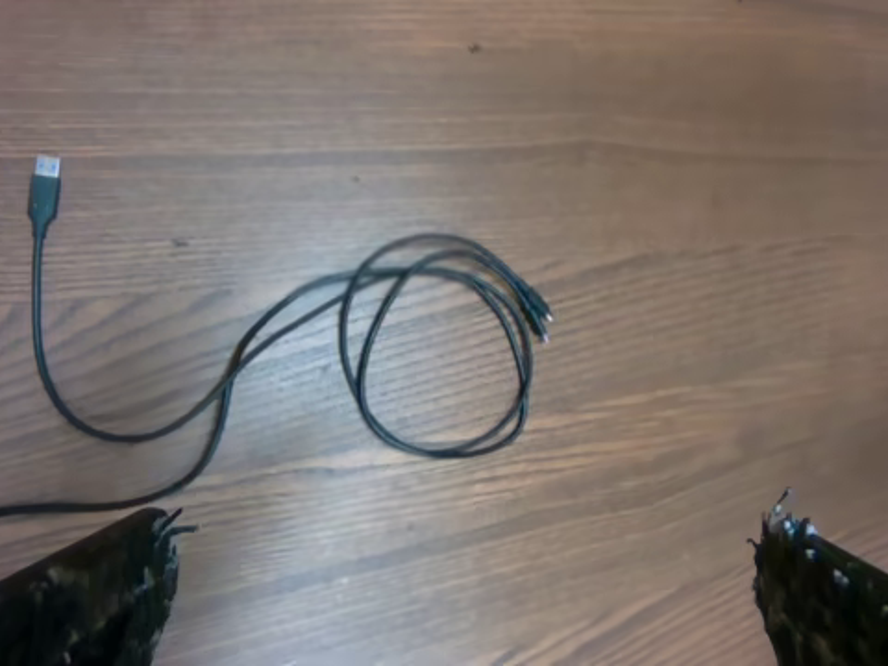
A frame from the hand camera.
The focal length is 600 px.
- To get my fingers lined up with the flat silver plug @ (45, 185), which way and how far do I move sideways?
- Maybe 259 mm to the left.
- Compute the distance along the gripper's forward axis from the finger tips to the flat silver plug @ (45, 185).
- Roughly 290 mm ahead of the tips.
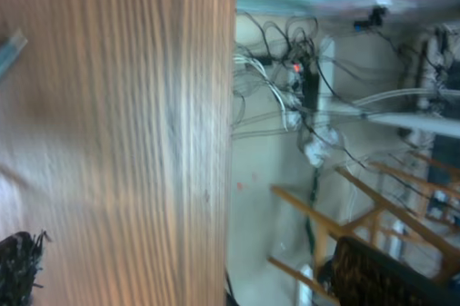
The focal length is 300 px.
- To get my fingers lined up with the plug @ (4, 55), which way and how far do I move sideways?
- Maybe 99 mm to the left.
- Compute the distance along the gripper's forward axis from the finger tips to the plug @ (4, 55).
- Roughly 87 mm ahead of the tips.
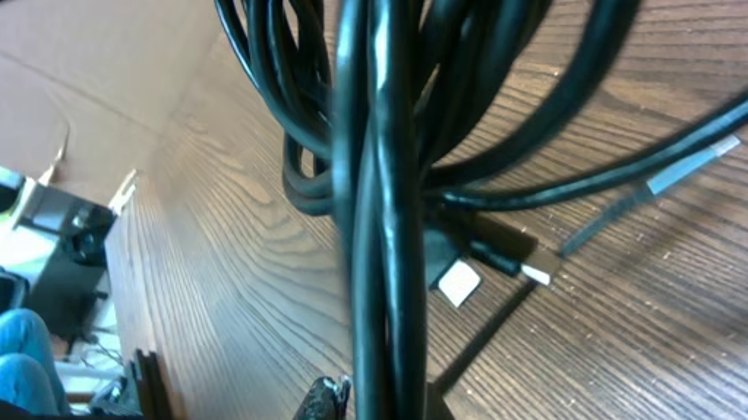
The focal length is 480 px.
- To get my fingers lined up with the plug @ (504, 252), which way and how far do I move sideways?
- Maybe 55 mm to the right.
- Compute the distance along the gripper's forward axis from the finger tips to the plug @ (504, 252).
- Roughly 137 mm ahead of the tips.
